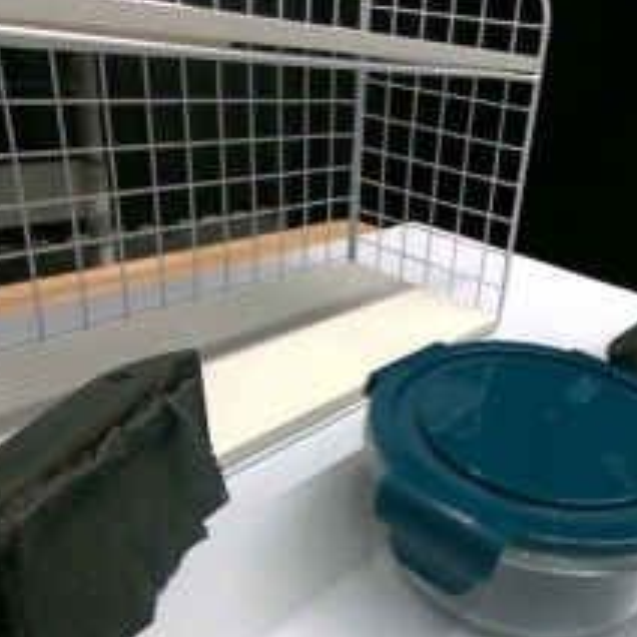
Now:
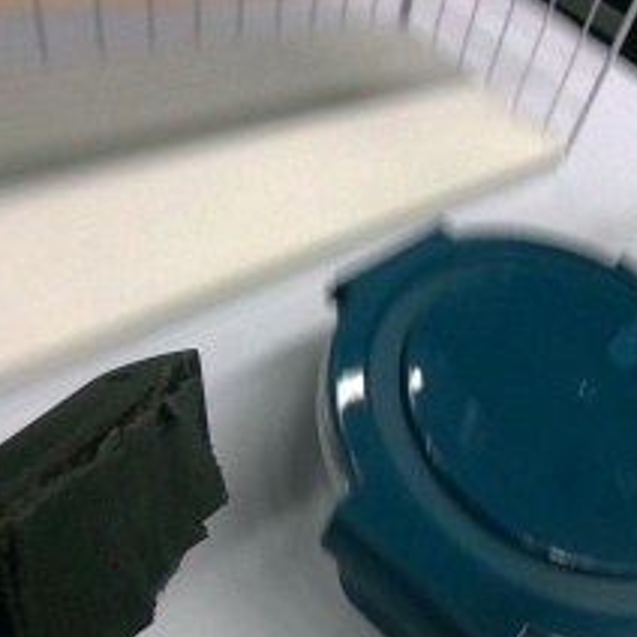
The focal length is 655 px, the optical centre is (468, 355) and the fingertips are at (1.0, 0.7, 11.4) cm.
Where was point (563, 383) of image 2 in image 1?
[538, 414]
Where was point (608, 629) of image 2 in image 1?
[590, 532]
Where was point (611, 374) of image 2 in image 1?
[571, 407]
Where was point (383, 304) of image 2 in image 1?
[402, 385]
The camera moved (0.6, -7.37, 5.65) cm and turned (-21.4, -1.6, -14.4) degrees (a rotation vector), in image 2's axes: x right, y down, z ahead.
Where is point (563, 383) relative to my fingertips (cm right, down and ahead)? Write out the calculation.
Match in image 1: (538, 414)
Lens distortion: small
Without the rotation = (538, 414) rotated by (21.4, 1.6, 14.4) degrees = (573, 186)
Disparity in y = 186 − 383 = -197 px
Pixels from centre = 186 − 355 = -169 px
Depth = (focal length × move down − pixels from centre × move ahead) / disparity = (655 × (-7.37) − (-169) × 5.65) / (-197) = (-4827.35 − (-954.85)) / (-197) = -3872.5 / (-197) = 19.7 cm
Right of the camera = (x − centre x) × depth / focal length = (563 − 468) × 19.7 / 655 = 2.9 cm
Down from the camera = (y − centre y) × depth / focal length = (383 − 355) × 19.7 / 655 = 0.8 cm
Offset = (right, down, depth) − fingertips = (2.9, 0.8, 19.7) − (1.0, 0.7, 11.4) = (1.9, 0.1, 8.3) cm
Is that point where the fingertips would close? no
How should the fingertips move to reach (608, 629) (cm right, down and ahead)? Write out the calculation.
Match in image 1: (590, 532)
Lens distortion: small
Without the rotation = (590, 532) rotated by (21.4, 1.6, 14.4) degrees = (588, 312)
Disparity in y = 312 − 629 = -317 px
Pixels from centre = 312 − 355 = -43 px
Depth = (focal length × move down − pixels from centre × move ahead) / disparity = (655 × (-7.37) − (-43) × 5.65) / (-317) = (-4827.35 − (-242.95)) / (-317) = -4584.4 / (-317) = 14.5 cm
Right of the camera = (x − centre x) × depth / focal length = (608 − 468) × 14.5 / 655 = 3.1 cm
Down from the camera = (y − centre y) × depth / focal length = (629 − 355) × 14.5 / 655 = 6.1 cm
Offset = (right, down, depth) − fingertips = (3.1, 6.1, 14.5) − (1.0, 0.7, 11.4) = (2.1, 5.4, 3.1) cm
Is that point where the fingertips would close? no
